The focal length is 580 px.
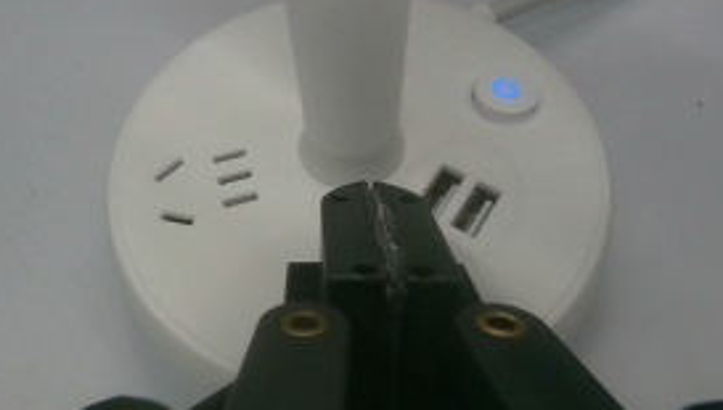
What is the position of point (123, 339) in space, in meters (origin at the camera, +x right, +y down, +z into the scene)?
(-0.059, 0.034, 0.138)

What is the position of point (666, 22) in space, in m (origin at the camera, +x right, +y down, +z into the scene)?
(0.101, -0.061, 0.201)

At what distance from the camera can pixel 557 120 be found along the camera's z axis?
139mm

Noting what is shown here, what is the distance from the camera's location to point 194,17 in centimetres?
20.3

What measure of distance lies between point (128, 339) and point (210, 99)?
0.06 m

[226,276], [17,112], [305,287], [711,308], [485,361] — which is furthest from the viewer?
[17,112]

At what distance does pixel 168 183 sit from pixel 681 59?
0.539ft

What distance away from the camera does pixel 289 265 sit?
96 mm

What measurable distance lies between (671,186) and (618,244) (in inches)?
1.03

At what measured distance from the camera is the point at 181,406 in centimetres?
12.8

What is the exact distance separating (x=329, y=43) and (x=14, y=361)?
11.0 cm

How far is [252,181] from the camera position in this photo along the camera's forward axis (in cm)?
12.8

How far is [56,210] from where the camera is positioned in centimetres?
15.8

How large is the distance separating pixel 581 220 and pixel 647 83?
0.09m

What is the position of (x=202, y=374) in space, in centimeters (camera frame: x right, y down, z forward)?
(-3.2, 3.4, 11.2)

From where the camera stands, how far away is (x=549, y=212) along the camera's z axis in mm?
125

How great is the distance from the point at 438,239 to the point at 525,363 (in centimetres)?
2.6

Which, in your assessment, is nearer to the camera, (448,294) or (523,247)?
(448,294)

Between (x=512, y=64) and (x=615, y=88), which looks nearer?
(x=512, y=64)

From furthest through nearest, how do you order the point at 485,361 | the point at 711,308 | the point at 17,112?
the point at 17,112, the point at 711,308, the point at 485,361

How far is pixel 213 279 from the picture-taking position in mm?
116

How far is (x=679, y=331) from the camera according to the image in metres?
0.14
